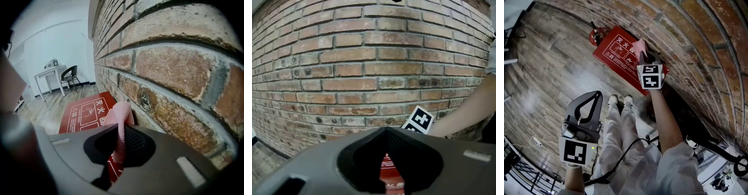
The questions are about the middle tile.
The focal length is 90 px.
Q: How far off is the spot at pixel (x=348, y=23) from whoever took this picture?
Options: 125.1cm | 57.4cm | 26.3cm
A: 26.3cm
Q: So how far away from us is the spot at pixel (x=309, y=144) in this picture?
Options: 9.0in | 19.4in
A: 19.4in
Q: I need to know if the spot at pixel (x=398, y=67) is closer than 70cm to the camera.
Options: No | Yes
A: Yes
